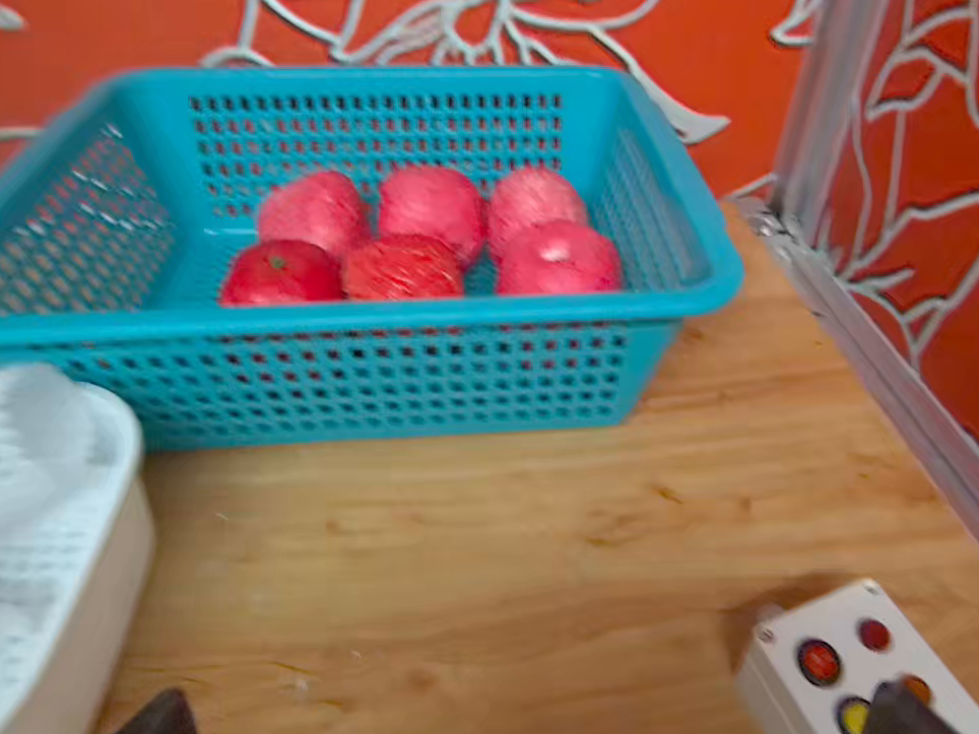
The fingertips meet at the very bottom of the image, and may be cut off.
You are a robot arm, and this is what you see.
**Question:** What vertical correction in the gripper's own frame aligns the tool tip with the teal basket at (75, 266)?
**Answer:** down: 4.7 centimeters

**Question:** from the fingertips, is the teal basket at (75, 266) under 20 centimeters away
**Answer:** no

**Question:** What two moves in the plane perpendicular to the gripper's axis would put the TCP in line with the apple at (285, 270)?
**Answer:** left: 13.2 centimeters / down: 4.5 centimeters

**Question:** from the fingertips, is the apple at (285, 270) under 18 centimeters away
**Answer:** no

